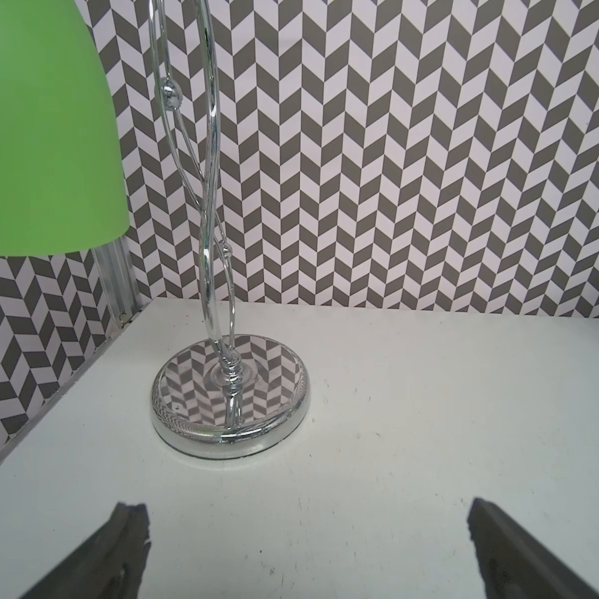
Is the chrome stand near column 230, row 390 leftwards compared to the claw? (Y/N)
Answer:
Y
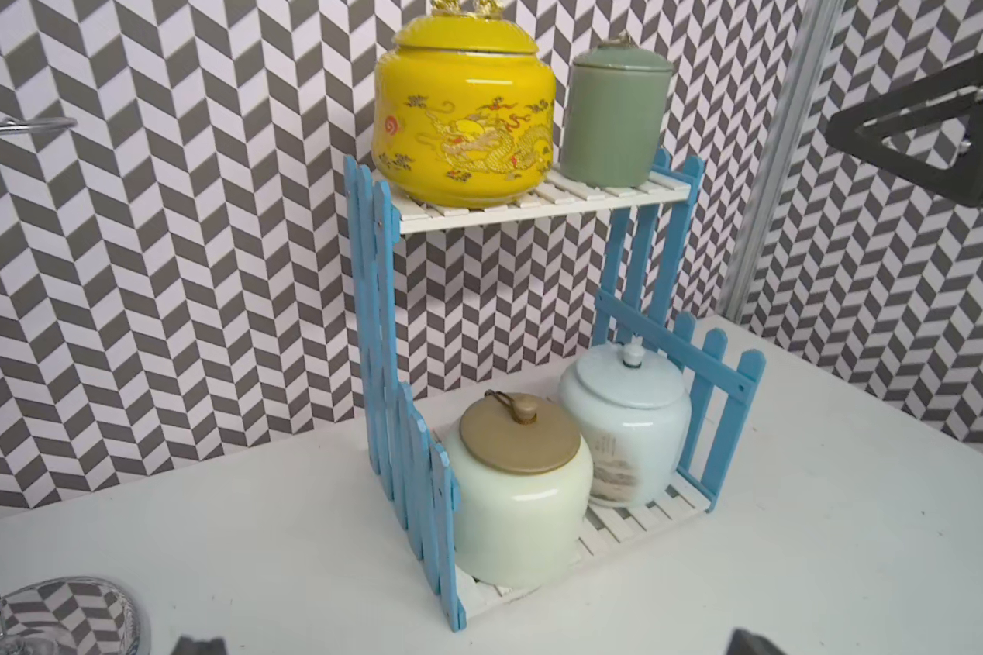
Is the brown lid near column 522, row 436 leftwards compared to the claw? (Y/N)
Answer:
N
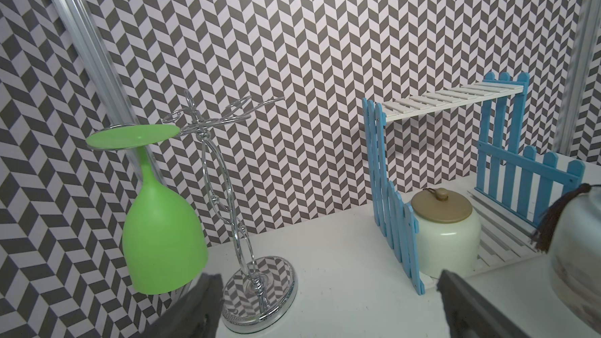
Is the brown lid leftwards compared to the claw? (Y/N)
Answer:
N
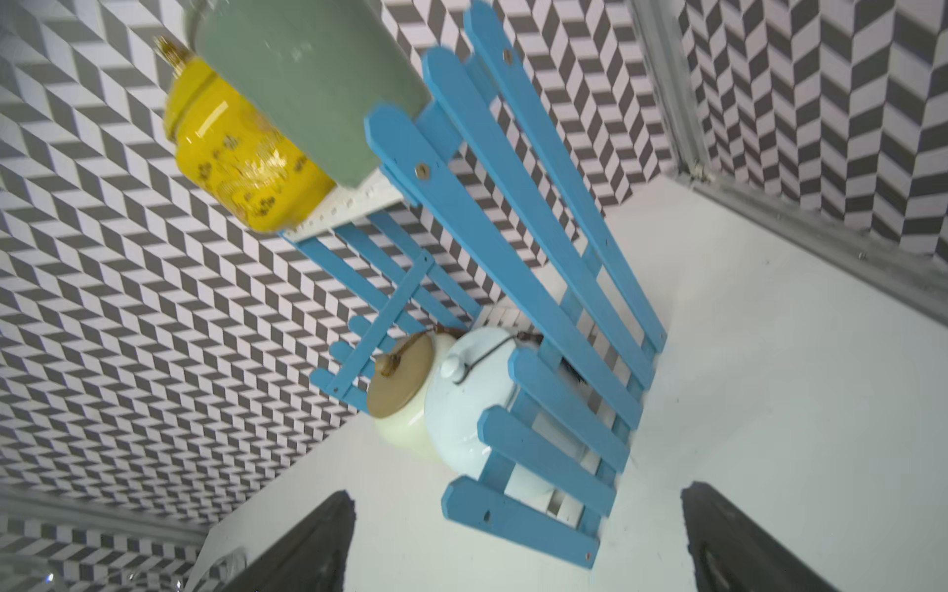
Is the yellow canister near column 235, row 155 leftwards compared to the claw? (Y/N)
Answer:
Y
